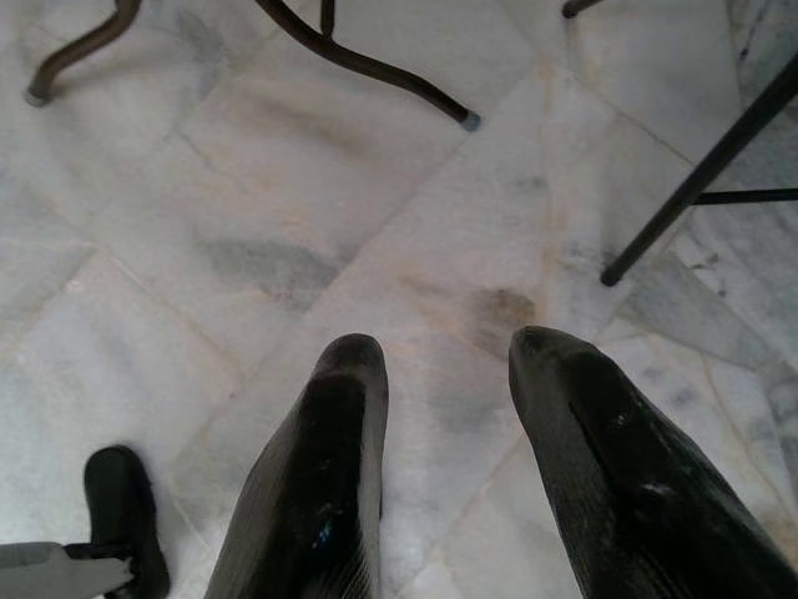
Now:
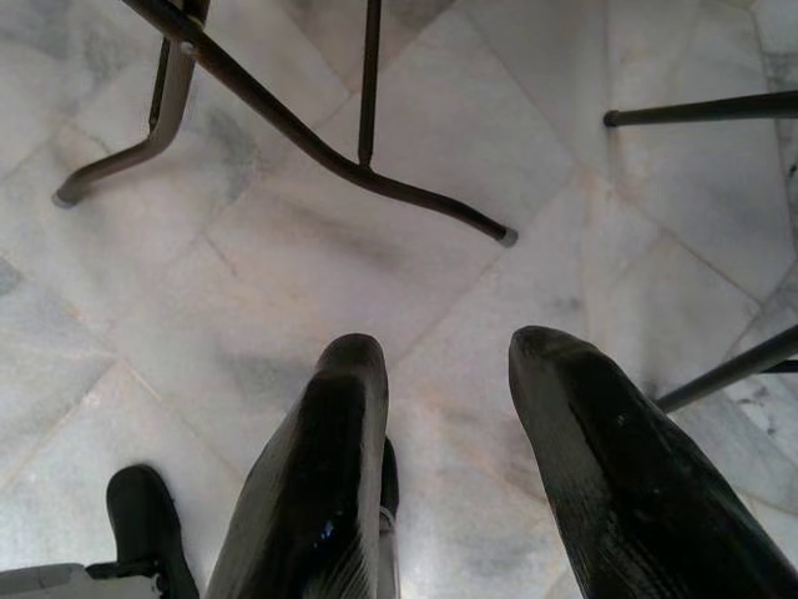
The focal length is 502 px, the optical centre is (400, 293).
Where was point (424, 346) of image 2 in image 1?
[393, 225]
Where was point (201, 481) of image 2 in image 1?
[184, 356]
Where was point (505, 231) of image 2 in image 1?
[468, 113]
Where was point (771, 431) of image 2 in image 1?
[722, 292]
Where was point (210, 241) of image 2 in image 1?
[182, 135]
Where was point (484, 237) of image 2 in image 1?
[449, 121]
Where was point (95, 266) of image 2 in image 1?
[70, 162]
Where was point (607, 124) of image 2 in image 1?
[566, 14]
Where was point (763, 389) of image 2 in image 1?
[715, 256]
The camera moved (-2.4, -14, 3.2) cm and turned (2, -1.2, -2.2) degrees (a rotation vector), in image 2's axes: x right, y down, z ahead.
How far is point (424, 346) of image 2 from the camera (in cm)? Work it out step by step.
Same point in image 1: (393, 225)
Lens distortion: small
Without the rotation = (393, 225) rotated by (-2, 1.2, 2.2) degrees = (406, 243)
Parallax in y = 243 - 346 = -103 px
Pixels from centre = 243 - 293 = -50 px
Depth = (focal length · move down - pixels from centre · move ahead) / parallax = (502 · (-14) - (-50) · 3.2) / (-103) = (-7028 - (-160)) / (-103) = -6868 / (-103) = 66.7 cm
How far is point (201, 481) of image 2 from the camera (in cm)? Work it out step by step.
Same point in image 1: (184, 356)
Lens distortion: small
Without the rotation = (184, 356) rotated by (-2, 1.2, 2.2) degrees = (193, 365)
Parallax in y = 365 - 481 = -116 px
Pixels from centre = 365 - 293 = 72 px
Depth = (focal length · move down - pixels from centre · move ahead) / parallax = (502 · (-14) - 72 · 3.2) / (-116) = (-7028 - 230.4) / (-116) = -7258.4 / (-116) = 62.6 cm
